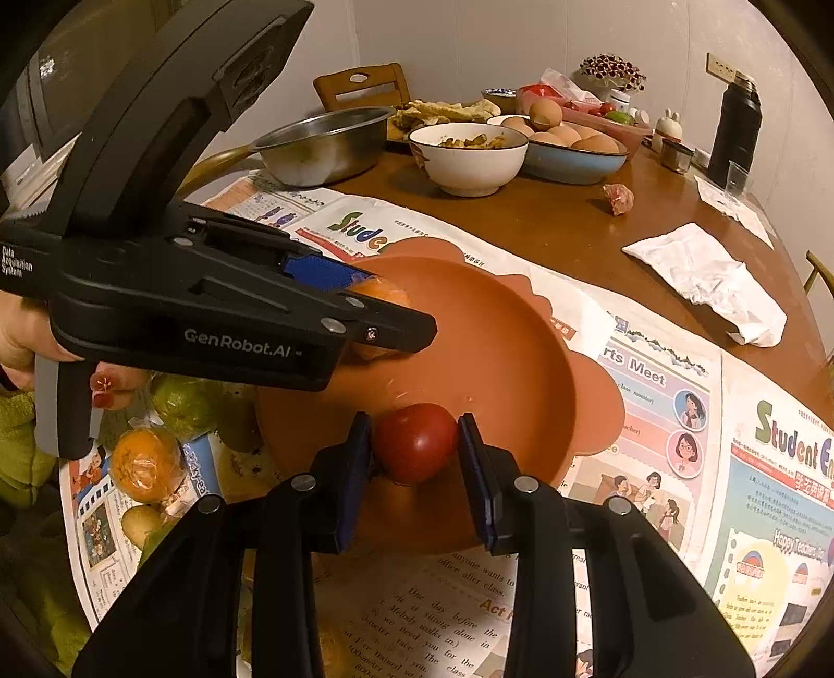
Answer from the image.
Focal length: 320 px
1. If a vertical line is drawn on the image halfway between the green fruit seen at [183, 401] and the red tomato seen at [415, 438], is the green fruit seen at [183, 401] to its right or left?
Left.
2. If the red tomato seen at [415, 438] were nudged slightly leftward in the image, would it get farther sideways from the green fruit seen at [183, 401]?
No.
